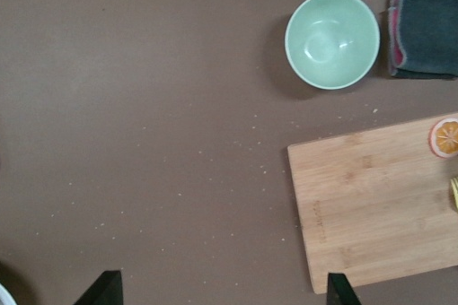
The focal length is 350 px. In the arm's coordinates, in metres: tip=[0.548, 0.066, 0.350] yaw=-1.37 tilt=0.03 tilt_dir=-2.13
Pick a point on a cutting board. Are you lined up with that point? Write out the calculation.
Cutting board: at (379, 216)
Where the gripper would land: (236, 162)
Gap right in the picture ≈ 0.213 m
Gap up in the picture ≈ -0.084 m
Picture right, in the arm's axes = (cos(yaw), sin(yaw)) = (cos(-1.37), sin(-1.37)) = (0.199, -0.980)
Picture up, in the arm's axes = (-sin(yaw), cos(yaw)) = (0.980, 0.199)
Move = gap right × picture right + gap up × picture up = 0.213 × (0.199, -0.980) + (-0.084) × (0.980, 0.199) = (-0.040, -0.225) m
New position = tip + move = (0.548, 0.066) + (-0.040, -0.225) = (0.508, -0.159) m
Distance to move = √((-0.040)² + (-0.225)²) = 0.229 m
Lined up (within 0.02 m)? 0.229 ≥ 0.02, so no
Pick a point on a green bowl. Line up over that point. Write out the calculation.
Green bowl: at (333, 36)
Where the gripper would land: (236, 162)
Gap right in the picture ≈ 0.136 m
Gap up in the picture ≈ 0.175 m
Picture right, in the arm's axes = (cos(yaw), sin(yaw)) = (cos(-1.37), sin(-1.37)) = (0.199, -0.980)
Picture up, in the arm's axes = (-sin(yaw), cos(yaw)) = (0.980, 0.199)
Move = gap right × picture right + gap up × picture up = 0.136 × (0.199, -0.980) + 0.175 × (0.980, 0.199) = (0.199, -0.098) m
New position = tip + move = (0.548, 0.066) + (0.199, -0.098) = (0.747, -0.032) m
Distance to move = √(0.199² + (-0.098)²) = 0.222 m
Lined up before moving (within 0.02 m)? 0.222 ≥ 0.02, so no
